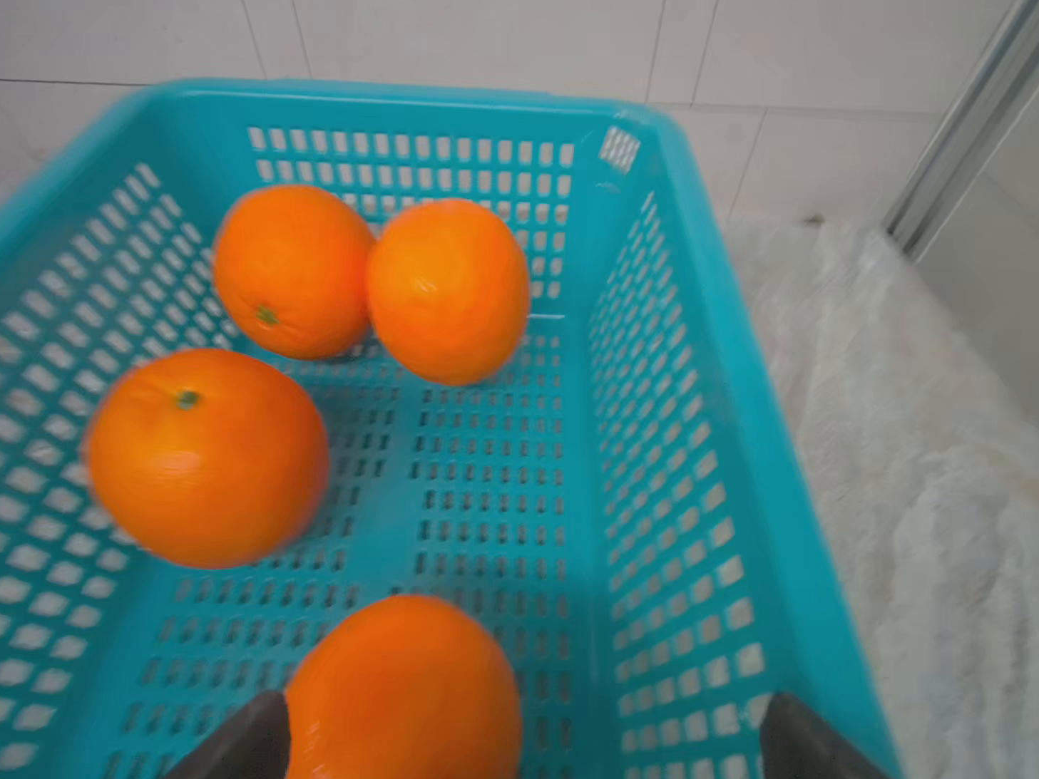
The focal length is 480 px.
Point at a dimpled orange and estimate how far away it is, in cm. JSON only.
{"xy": [448, 282], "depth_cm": 20.0}
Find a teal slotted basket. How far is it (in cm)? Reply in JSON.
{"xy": [586, 496], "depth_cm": 23.1}
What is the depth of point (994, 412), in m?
0.295
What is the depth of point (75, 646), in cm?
18.1
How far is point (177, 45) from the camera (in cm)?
35.7
